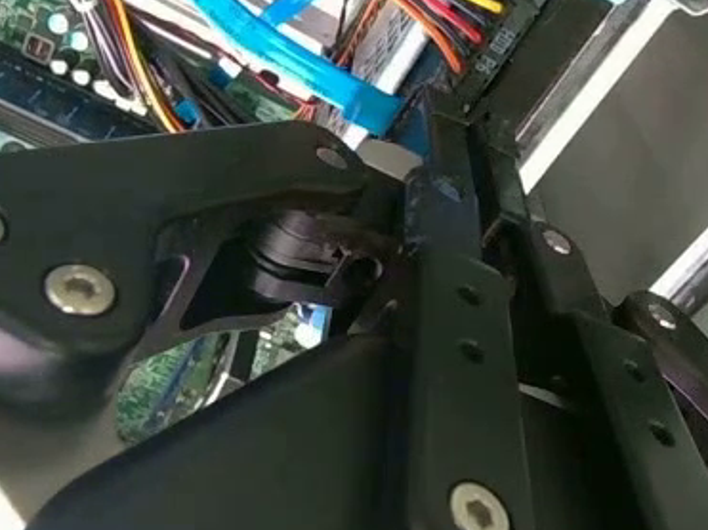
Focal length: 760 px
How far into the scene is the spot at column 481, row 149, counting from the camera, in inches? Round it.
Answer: around 6 in
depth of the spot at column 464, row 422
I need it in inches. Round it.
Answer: around 3 in
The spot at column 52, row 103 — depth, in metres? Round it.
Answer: around 0.30 m
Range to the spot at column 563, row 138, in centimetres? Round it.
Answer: around 17 cm
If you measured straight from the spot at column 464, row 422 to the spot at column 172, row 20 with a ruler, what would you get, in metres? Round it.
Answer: around 0.28 m
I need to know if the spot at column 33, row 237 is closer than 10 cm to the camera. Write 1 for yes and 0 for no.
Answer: 1
